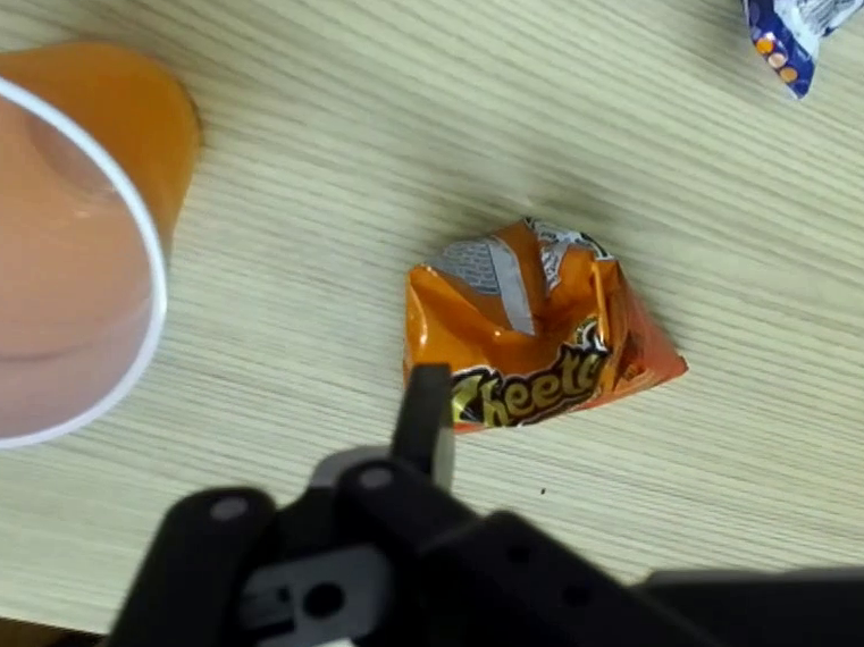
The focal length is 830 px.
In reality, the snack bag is 3.1 inches wide.
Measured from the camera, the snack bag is 10.2 inches away.
